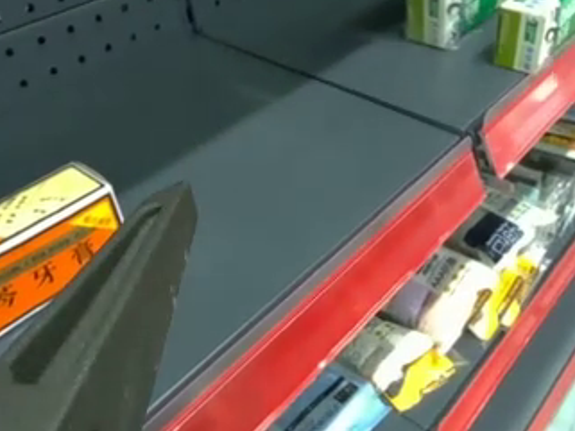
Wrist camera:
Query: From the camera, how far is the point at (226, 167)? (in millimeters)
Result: 408mm
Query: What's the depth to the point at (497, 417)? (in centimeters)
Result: 106.6cm
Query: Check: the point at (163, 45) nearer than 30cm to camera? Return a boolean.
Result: false
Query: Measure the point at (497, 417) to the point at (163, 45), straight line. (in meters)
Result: 0.893m
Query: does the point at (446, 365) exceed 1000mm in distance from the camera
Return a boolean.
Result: false
